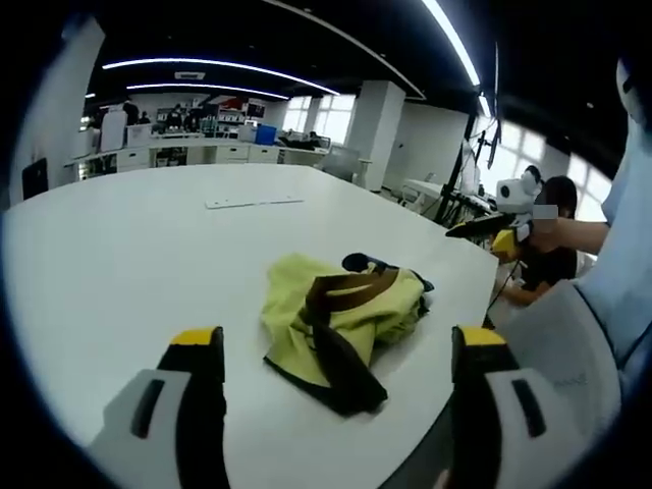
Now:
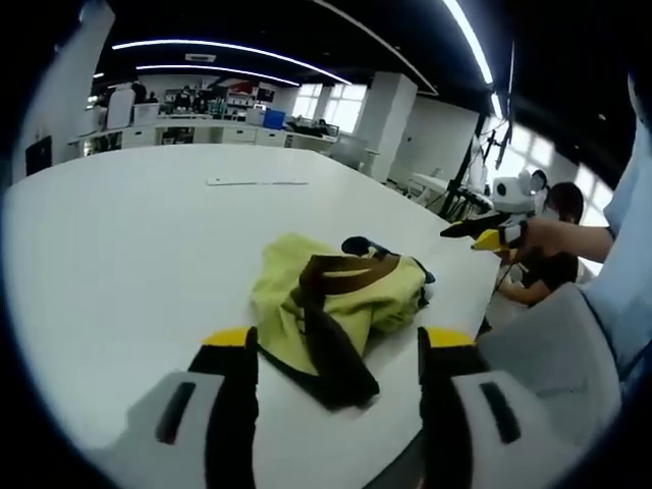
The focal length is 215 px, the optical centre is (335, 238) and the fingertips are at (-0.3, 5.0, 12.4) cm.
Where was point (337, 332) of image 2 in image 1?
[344, 346]
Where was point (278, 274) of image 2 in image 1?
[284, 295]
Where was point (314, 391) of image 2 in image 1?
[327, 401]
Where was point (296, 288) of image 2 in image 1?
[303, 308]
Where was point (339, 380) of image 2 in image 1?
[349, 390]
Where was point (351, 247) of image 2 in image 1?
[352, 263]
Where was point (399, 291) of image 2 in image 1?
[400, 303]
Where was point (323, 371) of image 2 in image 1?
[334, 382]
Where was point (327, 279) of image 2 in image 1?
[331, 298]
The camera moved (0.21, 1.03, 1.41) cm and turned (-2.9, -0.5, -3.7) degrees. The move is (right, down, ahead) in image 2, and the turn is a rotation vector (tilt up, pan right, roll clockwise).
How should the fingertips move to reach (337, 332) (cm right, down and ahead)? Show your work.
Match in image 1: (344, 346)
Lens distortion: small
Corrected for the turn = (344, 346) rotated by (2.9, 0.5, 3.7) degrees = (339, 333)
Shift in x = 339 − 337 = 2 px, too small to triangulate
Depth ≈ 16.5 cm
Right of the camera ≈ 0.2 cm
Down from the camera ≈ 7.7 cm
Offset = (right, down, depth) − fingertips = (0.2, 7.7, 16.5) − (-0.3, 5.0, 12.4) = (0.5, 2.7, 4.1) cm
Between the fingers? no
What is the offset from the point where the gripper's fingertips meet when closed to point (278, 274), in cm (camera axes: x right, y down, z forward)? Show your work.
Match in image 1: (284, 295)
Lens distortion: small
Corrected for the turn = (284, 295) rotated by (2.9, 0.5, 3.7) degrees = (283, 280)
Shift in y = 280 − 274 = 6 px, too small to triangulate
Depth ≈ 23.6 cm
Right of the camera ≈ -6.4 cm
Down from the camera ≈ 4.1 cm
Offset = (right, down, depth) − fingertips = (-6.4, 4.1, 23.6) − (-0.3, 5.0, 12.4) = (-6.1, -0.9, 11.2) cm
Between the fingers? no
